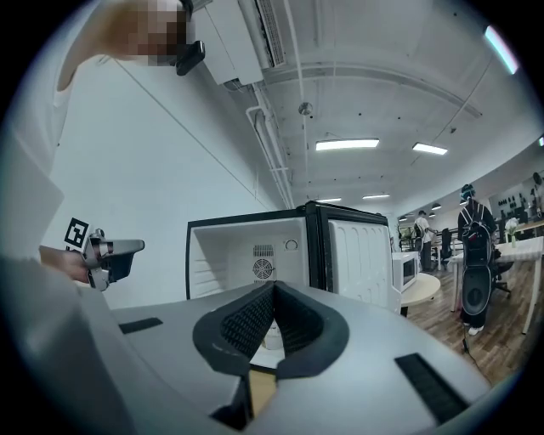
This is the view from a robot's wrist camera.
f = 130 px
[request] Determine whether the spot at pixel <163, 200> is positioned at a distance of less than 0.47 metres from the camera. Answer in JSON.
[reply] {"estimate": false}
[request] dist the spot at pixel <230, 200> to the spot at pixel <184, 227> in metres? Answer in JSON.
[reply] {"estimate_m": 0.799}
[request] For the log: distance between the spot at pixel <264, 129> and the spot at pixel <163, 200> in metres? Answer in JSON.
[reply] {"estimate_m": 1.636}
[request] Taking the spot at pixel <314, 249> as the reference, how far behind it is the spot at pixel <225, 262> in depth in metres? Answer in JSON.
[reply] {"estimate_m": 0.300}
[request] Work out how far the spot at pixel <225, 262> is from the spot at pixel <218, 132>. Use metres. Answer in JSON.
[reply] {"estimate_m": 1.563}
